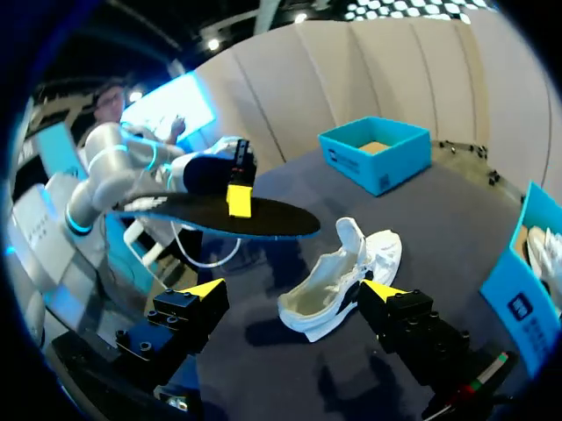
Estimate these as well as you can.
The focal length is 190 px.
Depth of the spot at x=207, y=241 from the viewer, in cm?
69.5 centimeters.
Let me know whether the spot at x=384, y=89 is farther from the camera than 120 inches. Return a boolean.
False
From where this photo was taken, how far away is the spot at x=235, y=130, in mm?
1784 millimeters.
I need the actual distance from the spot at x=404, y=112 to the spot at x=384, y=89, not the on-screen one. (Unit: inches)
16.0 inches.
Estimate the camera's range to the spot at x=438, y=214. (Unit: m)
0.390 meters.
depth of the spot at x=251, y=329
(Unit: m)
0.355 meters.
